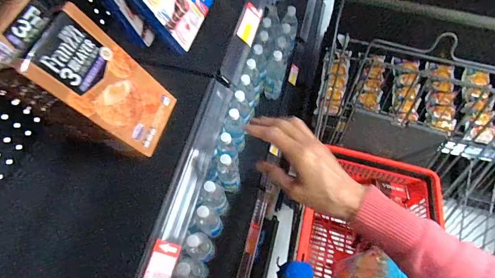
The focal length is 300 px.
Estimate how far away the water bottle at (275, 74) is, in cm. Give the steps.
Edge pixels: (280, 50), (269, 99)
Physical size: about 17.8 cm
Apparent size = sqrt((280 - 269)^2 + (99 - 50)^2) = 50 px
Distance = focal length * physical size / apparent size = 300 * 17.8 / 50 = 106.8 cm
